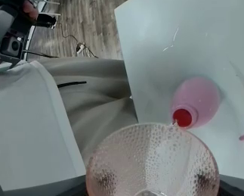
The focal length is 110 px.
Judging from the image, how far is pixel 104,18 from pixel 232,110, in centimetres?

169.4 centimetres

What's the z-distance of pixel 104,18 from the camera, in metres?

1.416 metres

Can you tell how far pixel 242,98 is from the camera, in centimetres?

14.8 centimetres

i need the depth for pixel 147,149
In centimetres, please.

7.6 centimetres

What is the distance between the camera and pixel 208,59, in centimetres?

18.7 centimetres

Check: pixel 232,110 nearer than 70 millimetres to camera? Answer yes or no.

no

